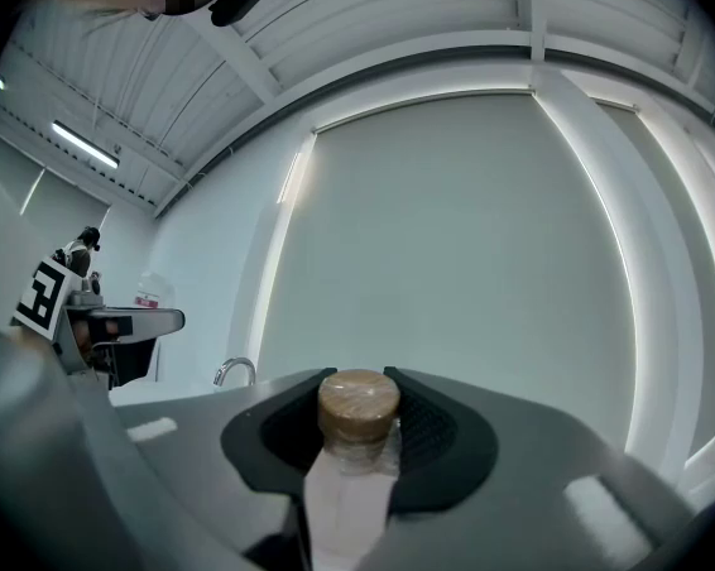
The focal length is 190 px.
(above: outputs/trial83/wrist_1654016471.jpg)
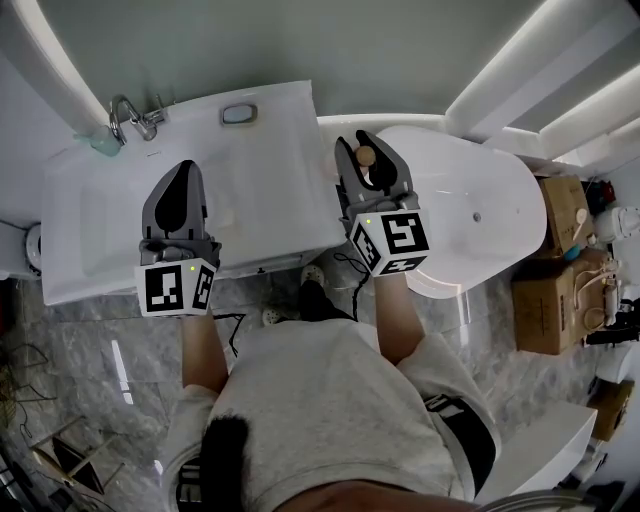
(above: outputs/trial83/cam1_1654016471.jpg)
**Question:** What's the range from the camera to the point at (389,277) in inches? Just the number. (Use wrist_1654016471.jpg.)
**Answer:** 27

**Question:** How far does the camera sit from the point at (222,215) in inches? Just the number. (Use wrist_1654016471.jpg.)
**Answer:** 43

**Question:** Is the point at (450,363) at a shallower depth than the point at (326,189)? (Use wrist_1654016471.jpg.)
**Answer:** Yep.

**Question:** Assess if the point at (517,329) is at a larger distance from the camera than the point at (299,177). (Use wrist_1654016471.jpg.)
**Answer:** Nope.

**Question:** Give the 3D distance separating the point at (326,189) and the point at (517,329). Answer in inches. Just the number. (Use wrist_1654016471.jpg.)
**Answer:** 42

